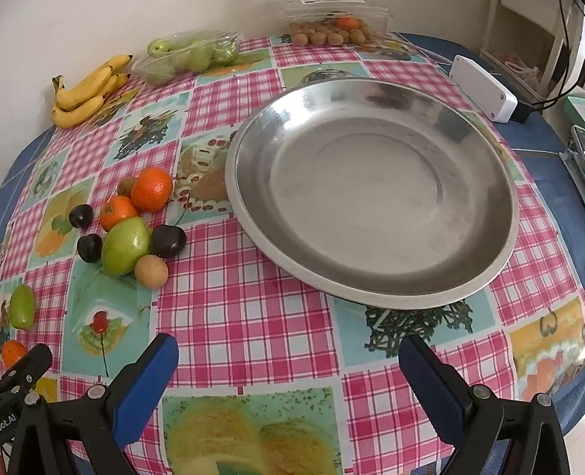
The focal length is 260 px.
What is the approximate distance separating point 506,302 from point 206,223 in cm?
24.2

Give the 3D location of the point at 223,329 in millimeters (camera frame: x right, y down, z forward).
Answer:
(-45, 60, 159)

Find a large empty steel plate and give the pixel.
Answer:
(372, 284)

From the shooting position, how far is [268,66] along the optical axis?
0.33 m

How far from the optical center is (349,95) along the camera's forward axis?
0.791 feet

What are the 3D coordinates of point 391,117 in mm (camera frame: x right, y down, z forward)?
(102, -126, 240)

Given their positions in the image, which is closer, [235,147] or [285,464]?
[285,464]

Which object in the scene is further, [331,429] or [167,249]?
[167,249]

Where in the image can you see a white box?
[484, 89]

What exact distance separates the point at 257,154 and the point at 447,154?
17.8 centimetres

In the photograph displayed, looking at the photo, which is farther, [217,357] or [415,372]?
[217,357]

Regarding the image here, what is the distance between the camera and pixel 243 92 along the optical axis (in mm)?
296

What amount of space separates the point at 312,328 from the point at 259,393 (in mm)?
52

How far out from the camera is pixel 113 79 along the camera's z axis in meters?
0.37

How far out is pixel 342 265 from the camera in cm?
17.1

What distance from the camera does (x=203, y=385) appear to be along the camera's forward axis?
0.461ft

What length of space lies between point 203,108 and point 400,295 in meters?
0.30

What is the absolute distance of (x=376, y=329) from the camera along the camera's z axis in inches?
5.88

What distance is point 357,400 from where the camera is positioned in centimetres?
12.7
